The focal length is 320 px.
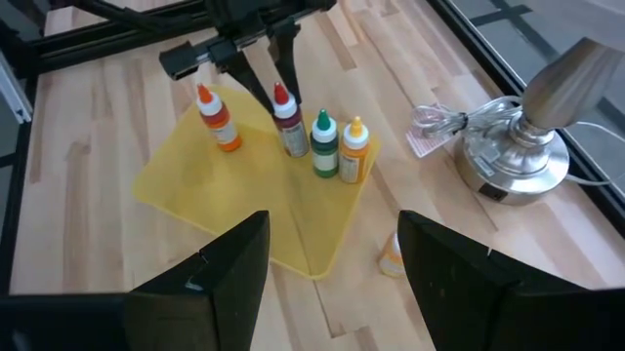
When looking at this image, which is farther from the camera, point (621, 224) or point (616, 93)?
point (616, 93)

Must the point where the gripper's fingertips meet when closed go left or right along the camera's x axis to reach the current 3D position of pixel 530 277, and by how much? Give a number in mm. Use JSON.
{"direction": "right", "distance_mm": 35}

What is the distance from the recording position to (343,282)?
14.56 inches

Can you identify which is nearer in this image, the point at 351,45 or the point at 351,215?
the point at 351,215

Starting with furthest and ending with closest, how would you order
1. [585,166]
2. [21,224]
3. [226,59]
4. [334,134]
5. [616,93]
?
[616,93] > [21,224] > [585,166] > [334,134] > [226,59]

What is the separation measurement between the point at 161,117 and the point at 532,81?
499mm

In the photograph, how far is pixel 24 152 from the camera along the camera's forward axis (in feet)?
1.608

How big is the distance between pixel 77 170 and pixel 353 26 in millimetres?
508

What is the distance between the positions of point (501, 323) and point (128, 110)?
1.905ft

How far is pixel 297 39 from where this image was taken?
0.569 metres

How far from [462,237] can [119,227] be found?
1.476 feet

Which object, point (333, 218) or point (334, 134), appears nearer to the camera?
point (334, 134)

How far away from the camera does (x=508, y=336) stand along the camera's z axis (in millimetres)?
61

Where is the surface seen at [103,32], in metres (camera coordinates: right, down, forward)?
(-0.387, -0.264, 0.587)

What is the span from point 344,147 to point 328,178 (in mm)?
83

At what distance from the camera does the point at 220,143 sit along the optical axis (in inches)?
17.49

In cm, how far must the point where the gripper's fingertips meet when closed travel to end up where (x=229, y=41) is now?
26.2

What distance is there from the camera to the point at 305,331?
1.143 ft

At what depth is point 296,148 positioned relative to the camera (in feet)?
1.298

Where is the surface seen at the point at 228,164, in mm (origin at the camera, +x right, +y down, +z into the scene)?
(-118, -14, 455)

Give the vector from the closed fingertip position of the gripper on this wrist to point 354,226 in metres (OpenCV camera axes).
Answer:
(0.045, 0.048, 0.290)

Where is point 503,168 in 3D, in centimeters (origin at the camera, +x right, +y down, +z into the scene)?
(23.3, -0.7, 38.1)

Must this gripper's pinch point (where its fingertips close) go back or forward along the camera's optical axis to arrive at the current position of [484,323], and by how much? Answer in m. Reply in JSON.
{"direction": "back", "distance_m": 0.042}

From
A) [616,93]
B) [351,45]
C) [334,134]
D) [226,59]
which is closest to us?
[226,59]

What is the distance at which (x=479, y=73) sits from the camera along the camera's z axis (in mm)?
501

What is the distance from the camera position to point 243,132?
479 mm

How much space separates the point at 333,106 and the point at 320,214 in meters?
0.177
